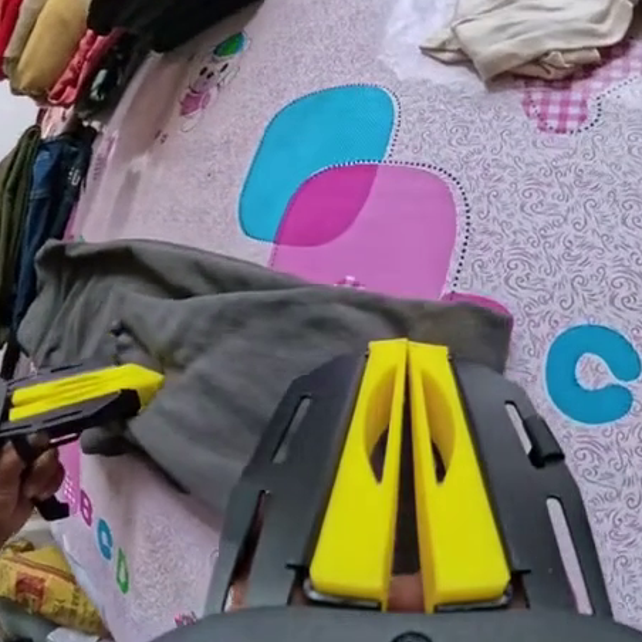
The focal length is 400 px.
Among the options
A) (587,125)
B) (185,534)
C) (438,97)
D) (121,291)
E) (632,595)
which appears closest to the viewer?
(632,595)

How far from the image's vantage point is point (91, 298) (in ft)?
1.599

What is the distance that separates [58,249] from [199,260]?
34.9cm

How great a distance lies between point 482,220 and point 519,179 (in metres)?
0.032

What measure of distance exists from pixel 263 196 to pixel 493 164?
0.191m

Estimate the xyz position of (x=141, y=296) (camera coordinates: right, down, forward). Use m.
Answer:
(-0.181, -0.026, 0.388)

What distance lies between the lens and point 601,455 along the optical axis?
0.147 metres

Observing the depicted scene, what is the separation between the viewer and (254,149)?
35.4 centimetres

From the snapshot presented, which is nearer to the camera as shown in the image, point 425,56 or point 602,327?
point 602,327

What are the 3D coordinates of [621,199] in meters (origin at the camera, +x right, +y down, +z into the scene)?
(0.149, -0.065, 0.159)

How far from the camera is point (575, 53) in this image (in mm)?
173

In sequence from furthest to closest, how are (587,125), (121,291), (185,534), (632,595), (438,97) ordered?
(121,291) > (185,534) > (438,97) > (587,125) > (632,595)

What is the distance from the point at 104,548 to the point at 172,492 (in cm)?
20.1

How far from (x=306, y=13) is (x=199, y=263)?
29.6 cm

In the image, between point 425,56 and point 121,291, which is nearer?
point 425,56

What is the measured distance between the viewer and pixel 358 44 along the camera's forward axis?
0.301 meters

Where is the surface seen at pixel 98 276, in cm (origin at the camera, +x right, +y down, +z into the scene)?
(-28.7, -5.8, 48.0)

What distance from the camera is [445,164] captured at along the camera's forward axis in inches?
8.99

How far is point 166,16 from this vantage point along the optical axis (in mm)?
503

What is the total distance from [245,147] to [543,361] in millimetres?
323

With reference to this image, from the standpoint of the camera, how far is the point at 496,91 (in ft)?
0.703

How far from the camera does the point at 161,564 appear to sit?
0.339m
